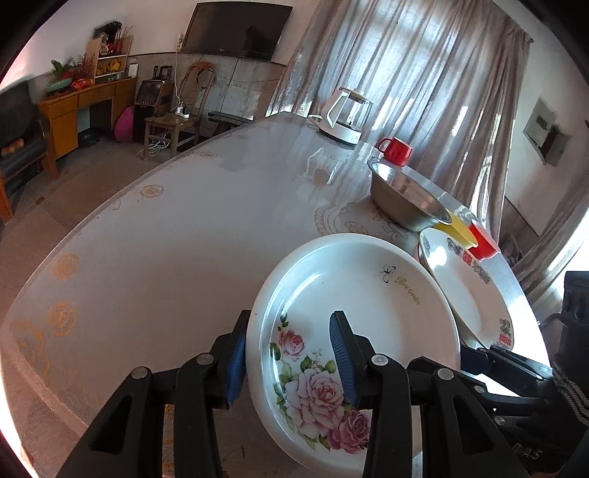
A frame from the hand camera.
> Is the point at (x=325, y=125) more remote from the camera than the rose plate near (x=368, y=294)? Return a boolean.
True
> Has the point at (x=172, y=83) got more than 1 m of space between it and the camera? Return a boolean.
True
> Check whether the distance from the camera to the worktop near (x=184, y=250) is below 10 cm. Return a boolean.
False
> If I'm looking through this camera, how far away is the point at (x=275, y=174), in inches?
11.9 in.
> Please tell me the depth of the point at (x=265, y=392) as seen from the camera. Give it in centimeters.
8.0 cm.
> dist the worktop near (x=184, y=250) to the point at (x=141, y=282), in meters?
0.044 m.
